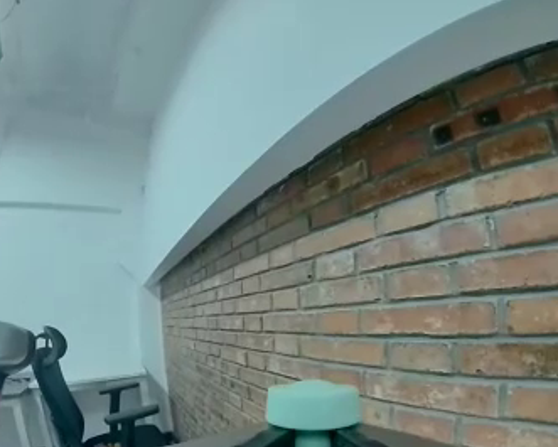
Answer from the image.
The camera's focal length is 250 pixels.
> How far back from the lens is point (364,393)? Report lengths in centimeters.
About 37.2 cm from the camera.
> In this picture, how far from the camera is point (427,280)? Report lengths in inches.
Roughly 13.2 in.
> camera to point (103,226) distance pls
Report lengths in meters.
2.100 m from the camera.
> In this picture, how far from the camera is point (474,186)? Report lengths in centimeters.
Maybe 30.9 cm.
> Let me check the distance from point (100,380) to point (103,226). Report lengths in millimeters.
It's about 1293 mm.
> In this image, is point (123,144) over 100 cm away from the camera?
yep
